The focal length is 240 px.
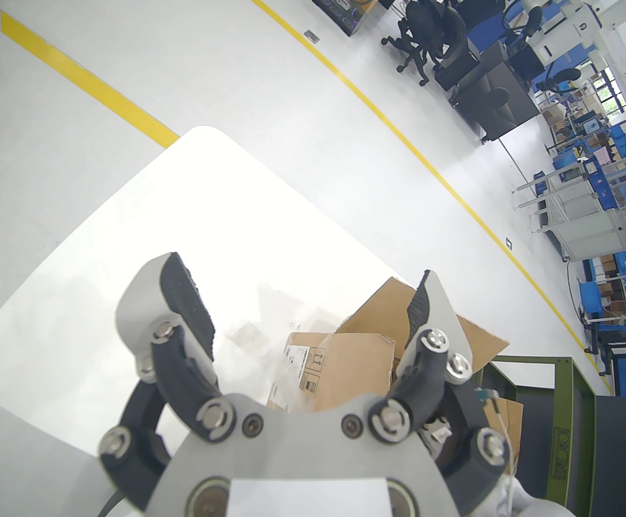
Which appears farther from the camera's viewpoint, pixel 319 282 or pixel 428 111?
pixel 428 111

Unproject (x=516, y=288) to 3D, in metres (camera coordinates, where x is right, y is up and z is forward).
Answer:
(2.278, -0.297, 2.402)

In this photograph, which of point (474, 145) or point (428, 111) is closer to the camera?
point (428, 111)

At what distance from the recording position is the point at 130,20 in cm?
109.8

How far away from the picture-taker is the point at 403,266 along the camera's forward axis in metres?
1.640

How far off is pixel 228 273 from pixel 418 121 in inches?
102.03

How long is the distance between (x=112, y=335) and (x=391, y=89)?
2718mm

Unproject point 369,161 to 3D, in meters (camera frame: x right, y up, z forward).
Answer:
(0.485, 0.742, 1.729)

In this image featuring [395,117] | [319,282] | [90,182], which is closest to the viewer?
[319,282]

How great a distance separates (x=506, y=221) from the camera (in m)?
2.668

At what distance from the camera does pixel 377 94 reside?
6.566ft

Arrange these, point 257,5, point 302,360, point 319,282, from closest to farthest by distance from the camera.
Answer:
point 302,360 < point 319,282 < point 257,5

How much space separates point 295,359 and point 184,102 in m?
1.367

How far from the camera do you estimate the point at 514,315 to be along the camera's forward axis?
2252 millimetres

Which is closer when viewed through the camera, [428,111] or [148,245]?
[148,245]

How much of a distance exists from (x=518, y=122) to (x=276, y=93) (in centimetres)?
298.3

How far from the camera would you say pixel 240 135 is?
126.0 centimetres

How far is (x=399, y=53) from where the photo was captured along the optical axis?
2.416m

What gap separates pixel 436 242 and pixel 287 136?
1.420 m

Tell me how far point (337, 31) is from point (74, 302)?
2.734 meters

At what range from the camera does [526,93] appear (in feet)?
7.613

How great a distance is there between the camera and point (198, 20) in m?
1.300

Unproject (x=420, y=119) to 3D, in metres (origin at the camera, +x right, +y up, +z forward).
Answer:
(1.146, 1.407, 2.257)
